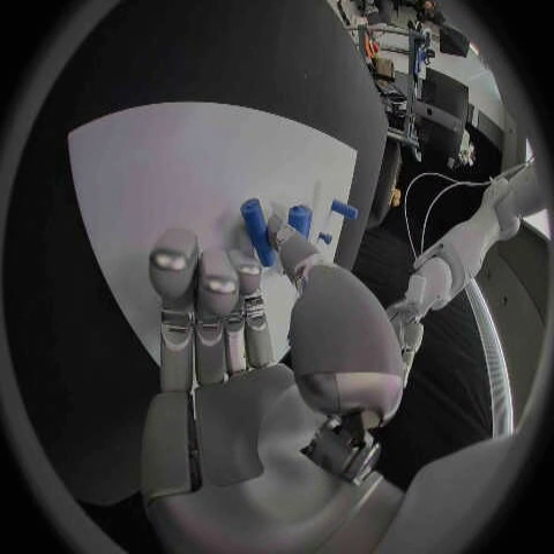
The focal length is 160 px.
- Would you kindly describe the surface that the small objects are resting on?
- They are on a smooth, pale, flat surface with dark areas around it.
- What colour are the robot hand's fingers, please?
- Silvery grey
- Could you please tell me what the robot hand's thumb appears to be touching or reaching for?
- A blue cylindrical object
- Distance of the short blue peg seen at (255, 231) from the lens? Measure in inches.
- It's about 4.9 inches away.
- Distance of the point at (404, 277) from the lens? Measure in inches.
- Close to 57.5 inches.
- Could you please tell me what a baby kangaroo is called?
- A baby kangaroo is called a joey.
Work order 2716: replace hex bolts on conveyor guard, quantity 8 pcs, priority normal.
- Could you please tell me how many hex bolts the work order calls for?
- 8 pcs
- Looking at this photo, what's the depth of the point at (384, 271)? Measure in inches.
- About 58.1 inches.
